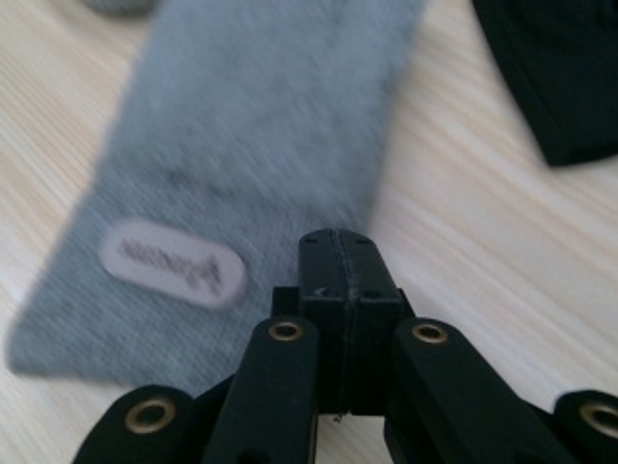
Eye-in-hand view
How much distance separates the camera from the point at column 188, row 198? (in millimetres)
144 millimetres.
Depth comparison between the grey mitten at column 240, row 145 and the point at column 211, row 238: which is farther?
The grey mitten at column 240, row 145.
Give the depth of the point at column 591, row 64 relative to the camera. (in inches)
6.5 inches.
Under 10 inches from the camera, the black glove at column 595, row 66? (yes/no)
Yes.
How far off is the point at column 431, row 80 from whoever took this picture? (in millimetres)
177 millimetres.
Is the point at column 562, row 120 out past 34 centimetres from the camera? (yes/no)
No.
